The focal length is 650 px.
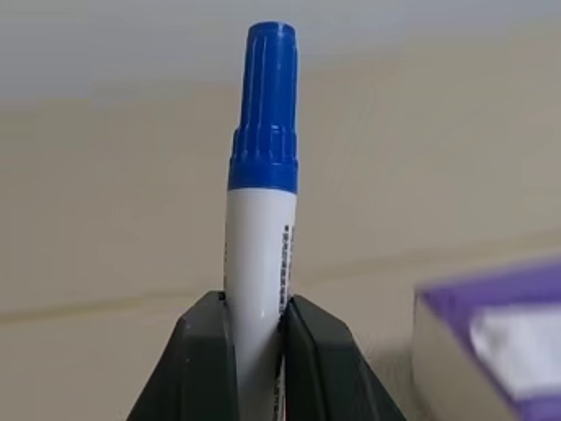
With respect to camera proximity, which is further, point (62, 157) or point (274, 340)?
point (62, 157)

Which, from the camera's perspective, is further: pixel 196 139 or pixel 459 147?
pixel 196 139

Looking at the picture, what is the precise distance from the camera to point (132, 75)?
103.5cm

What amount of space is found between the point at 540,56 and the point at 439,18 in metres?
0.33

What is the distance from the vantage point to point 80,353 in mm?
374

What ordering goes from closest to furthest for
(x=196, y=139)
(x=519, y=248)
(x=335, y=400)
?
(x=335, y=400)
(x=519, y=248)
(x=196, y=139)

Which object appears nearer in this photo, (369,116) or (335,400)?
(335,400)

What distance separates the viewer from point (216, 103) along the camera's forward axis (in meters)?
0.76

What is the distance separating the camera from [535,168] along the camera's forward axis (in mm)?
510

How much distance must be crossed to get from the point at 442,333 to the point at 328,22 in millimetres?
809

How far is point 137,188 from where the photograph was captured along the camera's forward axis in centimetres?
57.5

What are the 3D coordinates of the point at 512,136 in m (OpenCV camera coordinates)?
(0.187, -0.058, 0.561)

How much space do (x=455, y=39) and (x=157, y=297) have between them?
53.5 cm

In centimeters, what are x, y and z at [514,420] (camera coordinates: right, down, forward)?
(8.1, 7.3, 22.8)

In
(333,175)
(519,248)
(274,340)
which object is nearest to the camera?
(274,340)

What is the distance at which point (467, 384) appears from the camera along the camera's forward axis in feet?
0.85

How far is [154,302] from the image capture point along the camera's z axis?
1.351ft

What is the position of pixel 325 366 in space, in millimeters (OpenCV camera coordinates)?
(7, 25, 101)

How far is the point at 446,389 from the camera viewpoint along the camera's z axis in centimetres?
28.2

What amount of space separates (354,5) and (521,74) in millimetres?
390

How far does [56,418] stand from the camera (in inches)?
12.79

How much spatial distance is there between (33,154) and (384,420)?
2.224 ft

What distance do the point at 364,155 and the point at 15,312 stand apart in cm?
31.3
